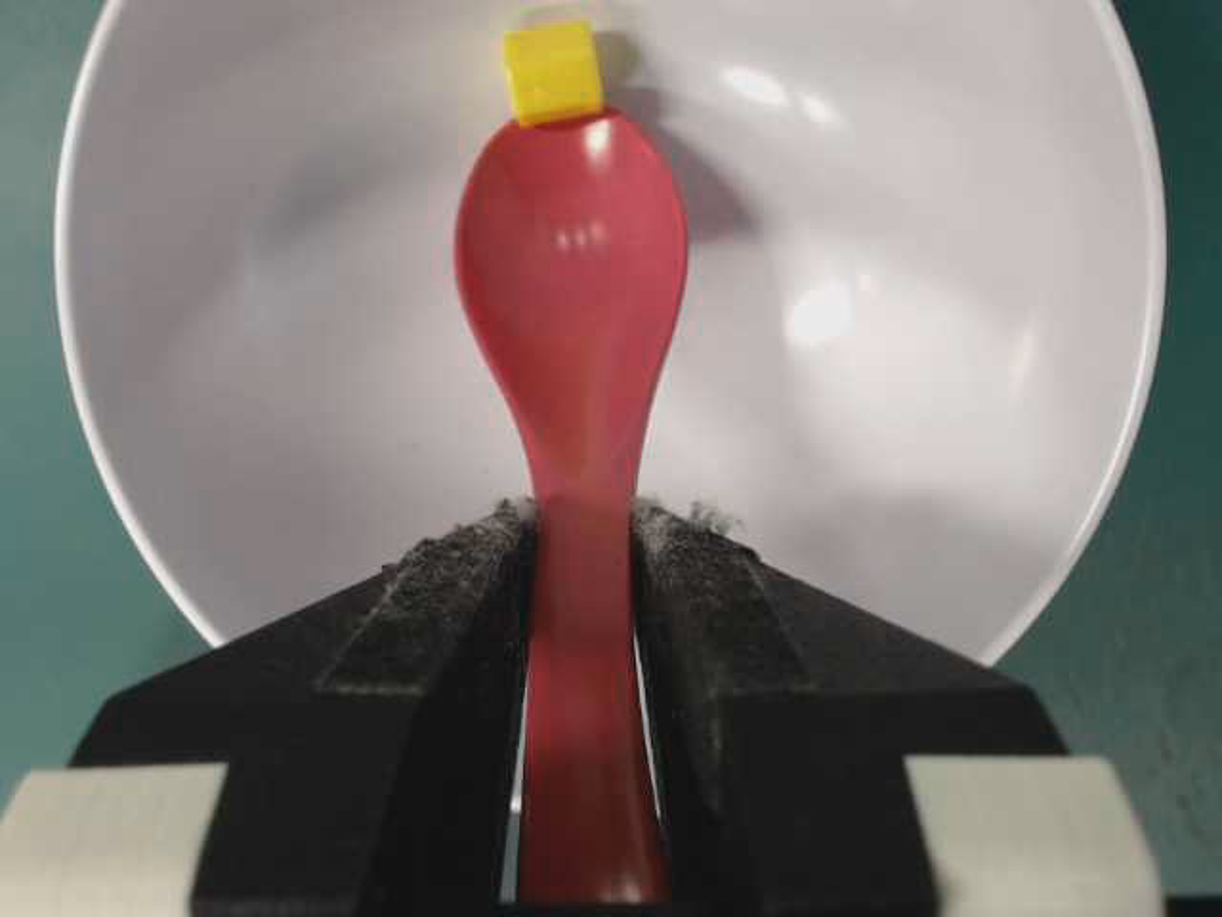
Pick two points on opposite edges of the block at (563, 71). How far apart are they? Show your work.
Physical size ≈ 1.4 cm
Opposite edges: (509, 81), (597, 65)
Size in the image = √((597 − 509)² + (81 − 65)²) = 89 px
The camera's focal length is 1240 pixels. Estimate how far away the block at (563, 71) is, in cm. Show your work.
Distance = focal length × physical size / size in the image = 1240 × 1.4 / 89 = 19.5 cm
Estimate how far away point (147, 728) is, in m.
0.08
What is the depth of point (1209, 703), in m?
0.23
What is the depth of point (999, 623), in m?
0.17
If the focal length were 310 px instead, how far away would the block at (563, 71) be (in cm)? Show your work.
Distance = focal length × physical size / size in the image = 310 × 1.4 / 89 = 4.9 cm
